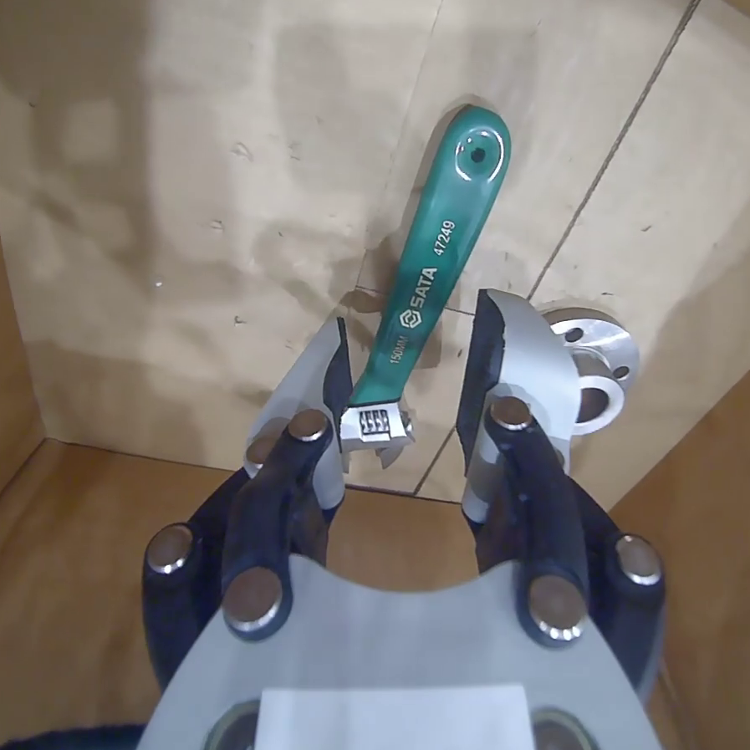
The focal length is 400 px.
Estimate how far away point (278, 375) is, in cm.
15.8
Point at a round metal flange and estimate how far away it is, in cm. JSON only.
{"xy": [583, 329], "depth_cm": 14.5}
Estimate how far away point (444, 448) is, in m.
0.19
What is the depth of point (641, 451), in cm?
19.8
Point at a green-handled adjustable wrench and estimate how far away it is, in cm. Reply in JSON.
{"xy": [471, 160], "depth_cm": 10.9}
